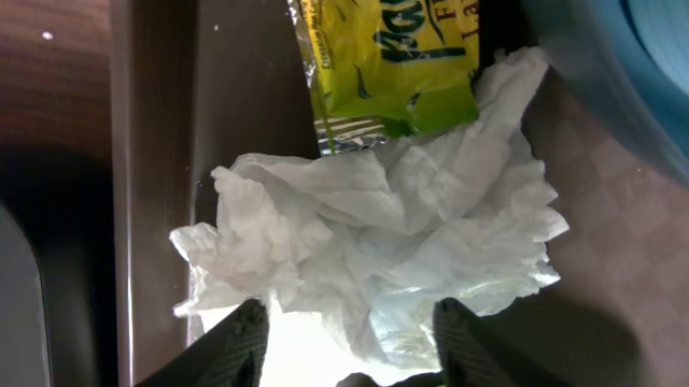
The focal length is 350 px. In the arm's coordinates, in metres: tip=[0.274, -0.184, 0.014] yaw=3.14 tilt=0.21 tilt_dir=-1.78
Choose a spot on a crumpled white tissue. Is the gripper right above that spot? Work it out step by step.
Crumpled white tissue: pixel (388, 242)
Going straight down, the gripper lands at: (343, 317)
Gap right in the image ≈ 0.012 m
Gap up in the image ≈ 0.021 m
Image right, in the arm's axes = (cos(yaw), sin(yaw)) = (cos(3.14), sin(3.14)) = (-1.000, 0.002)
Image up, in the arm's axes = (-sin(yaw), cos(yaw)) = (-0.002, -1.000)
Move = gap right × image right + gap up × image up = 0.012 × (-1.000, 0.002) + 0.021 × (-0.002, -1.000) = (-0.012, -0.021) m
New position = tip + move = (0.274, -0.184) + (-0.012, -0.021) = (0.262, -0.205) m
Length of the move = √((-0.012)² + (-0.021)²) = 0.024 m
Lined up (within 0.02 m)? 0.024 ≥ 0.02, so no
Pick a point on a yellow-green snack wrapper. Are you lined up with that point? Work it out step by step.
Yellow-green snack wrapper: pixel (393, 58)
Going straight down, the gripper lands at: (343, 317)
Gap right in the image ≈ 0.011 m
Gap up in the image ≈ 0.066 m
Image right, in the arm's axes = (cos(yaw), sin(yaw)) = (cos(3.14), sin(3.14)) = (-1.000, 0.002)
Image up, in the arm's axes = (-sin(yaw), cos(yaw)) = (-0.002, -1.000)
Move = gap right × image right + gap up × image up = 0.011 × (-1.000, 0.002) + 0.066 × (-0.002, -1.000) = (-0.011, -0.066) m
New position = tip + move = (0.274, -0.184) + (-0.011, -0.066) = (0.263, -0.250) m
Length of the move = √((-0.011)² + (-0.066)²) = 0.067 m
Lined up (within 0.02 m)? 0.067 ≥ 0.02, so no
